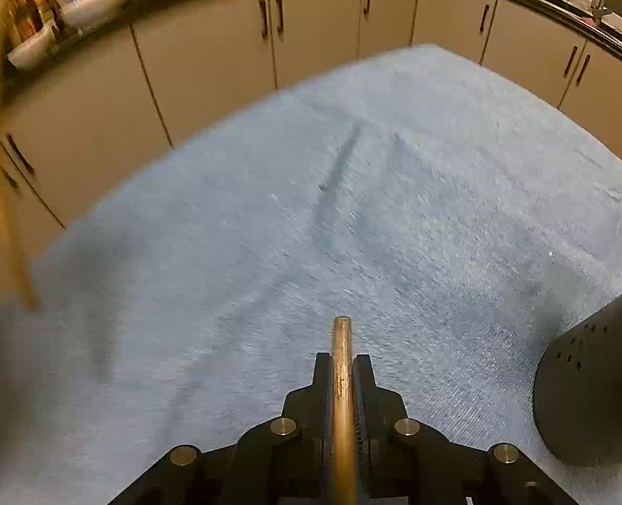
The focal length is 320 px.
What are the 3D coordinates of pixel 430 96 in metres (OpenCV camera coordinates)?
(0.103, -0.141, 0.248)

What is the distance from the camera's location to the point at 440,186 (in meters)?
0.184

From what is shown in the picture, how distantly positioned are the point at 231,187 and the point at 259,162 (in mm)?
26

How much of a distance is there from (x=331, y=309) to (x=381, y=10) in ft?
4.328

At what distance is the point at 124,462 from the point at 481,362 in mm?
172

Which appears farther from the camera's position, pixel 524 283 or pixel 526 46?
pixel 526 46

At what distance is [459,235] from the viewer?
0.163m

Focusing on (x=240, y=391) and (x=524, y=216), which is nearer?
(x=240, y=391)

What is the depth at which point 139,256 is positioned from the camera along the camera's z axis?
0.540ft

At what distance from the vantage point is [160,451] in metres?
0.109

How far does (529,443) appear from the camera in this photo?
0.100 meters

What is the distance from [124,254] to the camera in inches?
6.52

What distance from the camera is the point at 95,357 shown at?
0.435ft

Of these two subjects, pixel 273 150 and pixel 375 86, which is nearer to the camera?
pixel 273 150

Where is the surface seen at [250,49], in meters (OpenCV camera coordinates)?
(-0.189, -0.603, 0.805)

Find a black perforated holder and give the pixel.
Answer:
(621,379)

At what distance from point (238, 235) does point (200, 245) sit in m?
0.021

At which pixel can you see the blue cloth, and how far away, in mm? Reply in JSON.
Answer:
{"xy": [396, 178], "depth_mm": 188}

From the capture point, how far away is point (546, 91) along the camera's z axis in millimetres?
874
